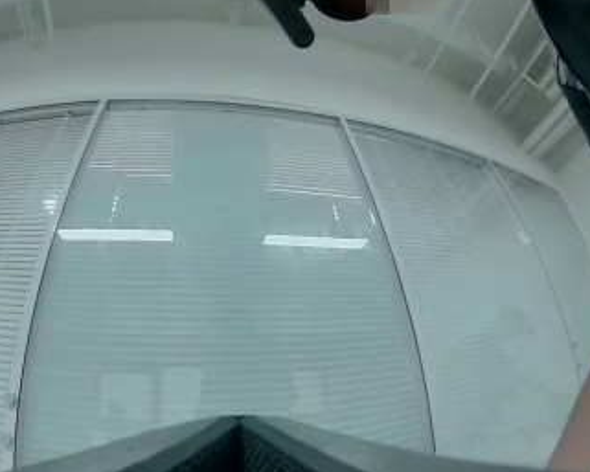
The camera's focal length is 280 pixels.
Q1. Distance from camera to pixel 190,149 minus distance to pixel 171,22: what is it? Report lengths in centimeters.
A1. -66.8

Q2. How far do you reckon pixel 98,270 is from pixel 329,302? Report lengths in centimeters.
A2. 65.1

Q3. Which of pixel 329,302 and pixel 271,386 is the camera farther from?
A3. pixel 329,302

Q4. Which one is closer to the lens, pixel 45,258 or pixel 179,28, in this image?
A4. pixel 45,258

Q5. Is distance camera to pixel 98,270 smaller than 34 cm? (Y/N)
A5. N

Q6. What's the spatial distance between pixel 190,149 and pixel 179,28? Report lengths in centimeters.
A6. 132.7

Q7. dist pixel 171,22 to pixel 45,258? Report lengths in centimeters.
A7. 192.6

